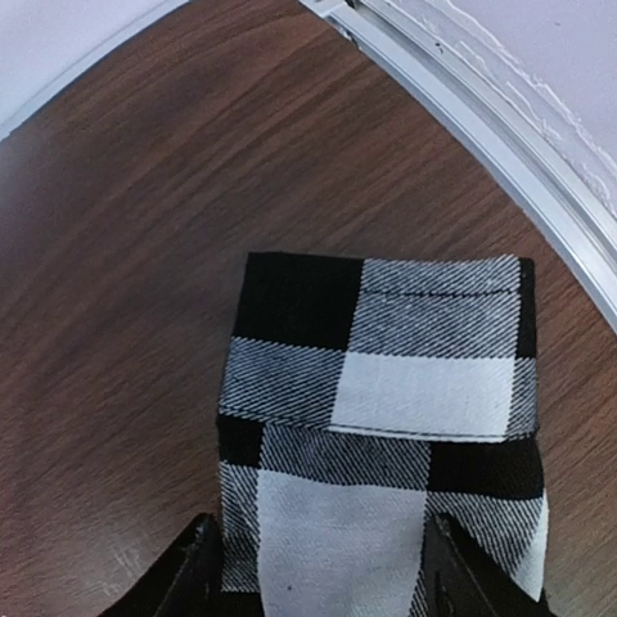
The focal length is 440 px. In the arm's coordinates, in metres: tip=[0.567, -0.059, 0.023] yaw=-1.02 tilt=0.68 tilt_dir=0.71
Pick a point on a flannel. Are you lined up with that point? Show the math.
Flannel: at (377, 408)
Going straight down, the gripper lands at: (323, 539)
Offset right in the image ≈ 0.013 m
Offset up in the image ≈ 0.031 m
Image right, in the arm's axes = (cos(yaw), sin(yaw)) = (cos(-1.02), sin(-1.02)) = (0.523, -0.852)
Image up, in the arm's axes = (-sin(yaw), cos(yaw)) = (0.852, 0.523)
Move = offset right · image right + offset up · image up = 0.013 · (0.523, -0.852) + 0.031 · (0.852, 0.523) = (0.033, 0.005) m
New position = tip + move = (0.567, -0.059) + (0.033, 0.005) = (0.600, -0.054) m
Distance to move = √(0.033² + 0.005²) = 0.033 m
Lined up (within 0.02 m)? 0.033 ≥ 0.02, so no
